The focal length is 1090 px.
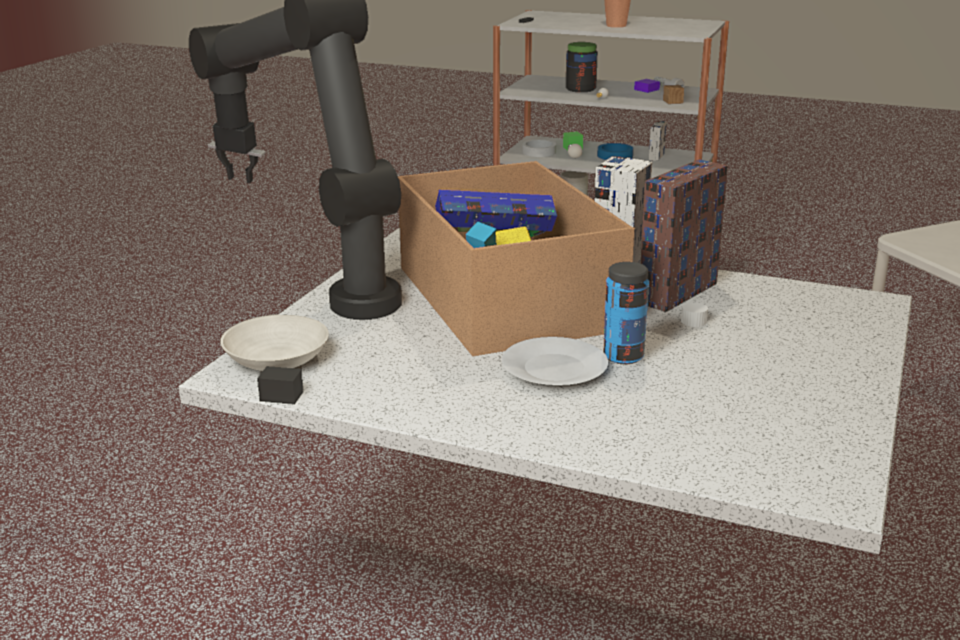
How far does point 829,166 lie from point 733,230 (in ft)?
3.289

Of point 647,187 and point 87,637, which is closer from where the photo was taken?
point 647,187

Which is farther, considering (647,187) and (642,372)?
(647,187)

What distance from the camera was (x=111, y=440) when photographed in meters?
2.702

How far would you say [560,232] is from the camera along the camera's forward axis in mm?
1893

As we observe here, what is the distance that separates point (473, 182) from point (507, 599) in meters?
0.823

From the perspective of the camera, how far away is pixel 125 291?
11.668 ft

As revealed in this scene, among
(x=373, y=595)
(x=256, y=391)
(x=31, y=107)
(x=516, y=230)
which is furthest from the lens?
(x=31, y=107)

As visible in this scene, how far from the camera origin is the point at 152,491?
2495mm

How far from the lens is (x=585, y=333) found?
1.685 m

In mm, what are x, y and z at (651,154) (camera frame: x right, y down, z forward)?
(466, -449, 2962)

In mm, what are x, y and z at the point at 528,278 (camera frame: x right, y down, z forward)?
(72, -61, 1610)

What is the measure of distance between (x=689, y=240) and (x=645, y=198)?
0.105 metres

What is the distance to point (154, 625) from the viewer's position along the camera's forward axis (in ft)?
6.823

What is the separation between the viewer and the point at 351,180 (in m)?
1.668

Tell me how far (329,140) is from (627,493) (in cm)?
73.1

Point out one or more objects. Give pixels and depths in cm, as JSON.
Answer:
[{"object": "box", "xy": [496, 209], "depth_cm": 178.7}, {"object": "cube", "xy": [481, 236], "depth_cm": 169.2}]

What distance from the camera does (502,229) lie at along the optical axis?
189.3cm
